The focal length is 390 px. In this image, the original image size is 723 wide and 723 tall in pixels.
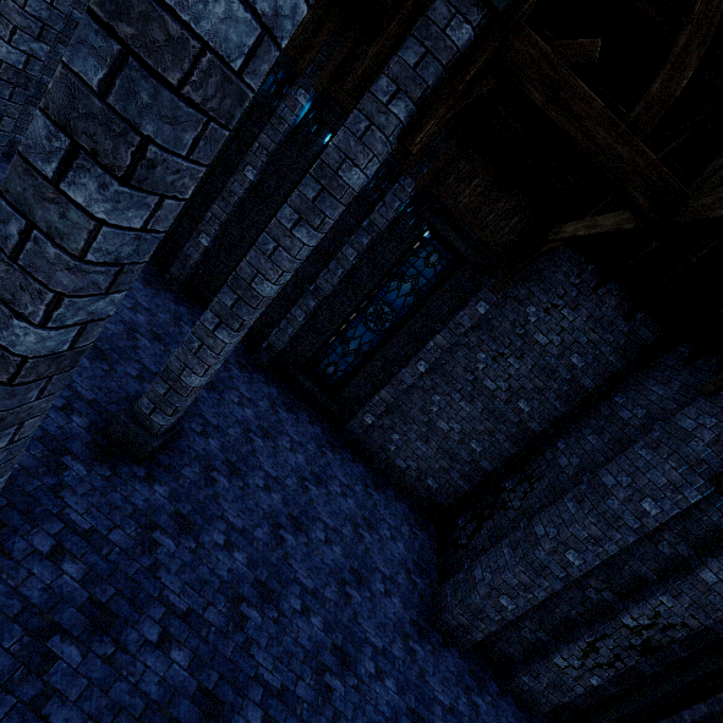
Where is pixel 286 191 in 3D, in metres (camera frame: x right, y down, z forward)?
(-1.77, -4.03, 9.27)

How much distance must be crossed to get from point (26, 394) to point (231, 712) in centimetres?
422

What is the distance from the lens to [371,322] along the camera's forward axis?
9.97 meters

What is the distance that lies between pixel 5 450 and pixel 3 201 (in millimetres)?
1543

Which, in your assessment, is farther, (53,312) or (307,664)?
(307,664)

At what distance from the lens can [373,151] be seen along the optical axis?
13.8 ft

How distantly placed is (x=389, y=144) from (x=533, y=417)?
24.7ft

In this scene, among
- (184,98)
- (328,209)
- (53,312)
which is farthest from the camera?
(328,209)

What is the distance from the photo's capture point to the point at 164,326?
8587 mm

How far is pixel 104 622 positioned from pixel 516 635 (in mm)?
7247

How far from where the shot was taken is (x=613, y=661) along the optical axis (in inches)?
281

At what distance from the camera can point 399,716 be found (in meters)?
5.60

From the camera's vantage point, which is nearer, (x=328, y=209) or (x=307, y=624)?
(x=328, y=209)

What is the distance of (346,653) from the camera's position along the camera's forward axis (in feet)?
18.8

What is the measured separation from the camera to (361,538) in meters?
7.95

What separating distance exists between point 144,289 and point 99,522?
19.9 feet

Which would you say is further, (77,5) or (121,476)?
(77,5)

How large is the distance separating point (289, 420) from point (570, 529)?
6079mm

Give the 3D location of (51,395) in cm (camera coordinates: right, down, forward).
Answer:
(-186, 20, 233)

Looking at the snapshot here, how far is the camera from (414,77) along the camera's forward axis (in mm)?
3965

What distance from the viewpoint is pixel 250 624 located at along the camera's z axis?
5.06 meters

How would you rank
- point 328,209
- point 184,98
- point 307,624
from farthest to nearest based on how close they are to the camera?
point 307,624
point 328,209
point 184,98

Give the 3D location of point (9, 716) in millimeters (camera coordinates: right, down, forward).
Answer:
(-2863, 2877, 3123)
